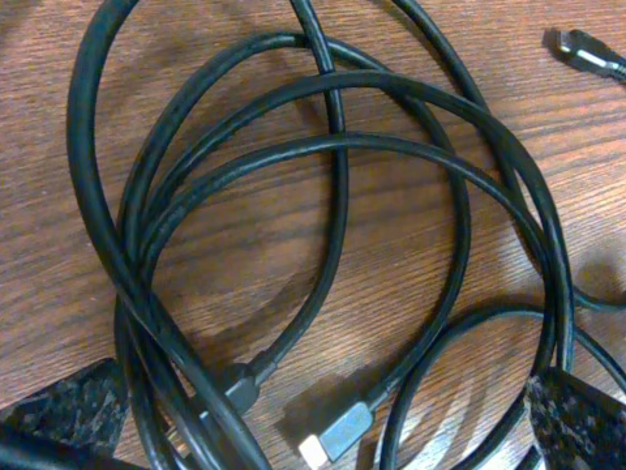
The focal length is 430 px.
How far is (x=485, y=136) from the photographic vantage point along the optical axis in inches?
7.02

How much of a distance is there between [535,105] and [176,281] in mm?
173

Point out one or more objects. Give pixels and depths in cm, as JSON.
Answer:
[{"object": "silver-tipped plug", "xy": [337, 428], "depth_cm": 13.7}, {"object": "black plug", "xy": [588, 52], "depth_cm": 19.5}]

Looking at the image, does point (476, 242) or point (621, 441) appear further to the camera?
point (476, 242)

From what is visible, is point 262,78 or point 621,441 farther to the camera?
point 262,78

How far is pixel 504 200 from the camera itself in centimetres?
16.0

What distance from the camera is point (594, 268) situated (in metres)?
0.20

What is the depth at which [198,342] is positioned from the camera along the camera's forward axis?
0.436 ft

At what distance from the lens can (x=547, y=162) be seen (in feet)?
0.62

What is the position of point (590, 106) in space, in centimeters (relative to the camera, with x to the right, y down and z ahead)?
(14.0, -6.5, 20.3)

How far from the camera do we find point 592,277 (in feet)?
0.64

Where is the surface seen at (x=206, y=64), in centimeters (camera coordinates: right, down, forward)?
(-3.3, -5.4, 13.6)

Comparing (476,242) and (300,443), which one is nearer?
(300,443)

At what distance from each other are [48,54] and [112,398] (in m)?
0.10

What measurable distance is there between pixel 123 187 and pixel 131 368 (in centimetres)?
5.3

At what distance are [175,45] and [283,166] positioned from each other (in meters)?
0.05

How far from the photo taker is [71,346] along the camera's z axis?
4.79 inches

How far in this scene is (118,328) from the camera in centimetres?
12.2
